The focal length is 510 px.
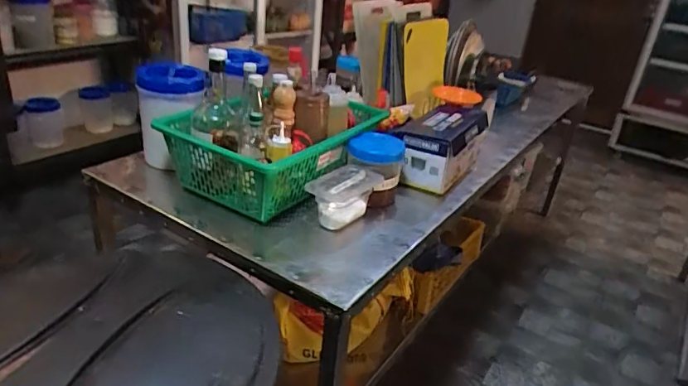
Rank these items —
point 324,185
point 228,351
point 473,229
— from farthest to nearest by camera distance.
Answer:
point 473,229
point 324,185
point 228,351

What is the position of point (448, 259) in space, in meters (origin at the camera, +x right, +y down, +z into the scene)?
(0.309, 0.196, 1.491)

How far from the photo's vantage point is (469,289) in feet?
6.592

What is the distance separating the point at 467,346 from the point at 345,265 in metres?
1.021

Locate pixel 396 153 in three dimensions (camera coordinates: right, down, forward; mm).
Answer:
(131, -98, 1257)

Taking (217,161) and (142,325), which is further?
(217,161)

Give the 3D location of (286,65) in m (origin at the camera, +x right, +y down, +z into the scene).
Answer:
(-0.232, -0.512, 2.040)

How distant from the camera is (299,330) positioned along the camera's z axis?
4.491ft

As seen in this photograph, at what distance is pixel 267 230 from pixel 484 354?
110.3cm

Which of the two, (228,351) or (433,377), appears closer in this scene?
(228,351)

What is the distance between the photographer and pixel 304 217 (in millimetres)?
1192

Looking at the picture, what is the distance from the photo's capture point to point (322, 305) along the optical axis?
3.082 feet

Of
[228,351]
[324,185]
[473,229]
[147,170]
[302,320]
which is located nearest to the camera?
[228,351]

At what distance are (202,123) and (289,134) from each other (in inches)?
9.45

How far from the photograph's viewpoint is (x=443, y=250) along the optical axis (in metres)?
1.535

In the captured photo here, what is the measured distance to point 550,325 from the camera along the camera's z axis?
2.081 meters

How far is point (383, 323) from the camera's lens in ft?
4.608

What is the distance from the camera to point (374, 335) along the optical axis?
1407mm

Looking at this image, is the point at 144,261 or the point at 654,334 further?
the point at 654,334

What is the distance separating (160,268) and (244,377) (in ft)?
1.626

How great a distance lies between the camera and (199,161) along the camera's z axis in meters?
1.279

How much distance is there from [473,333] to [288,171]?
3.652 feet

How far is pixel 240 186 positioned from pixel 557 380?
1.339 meters
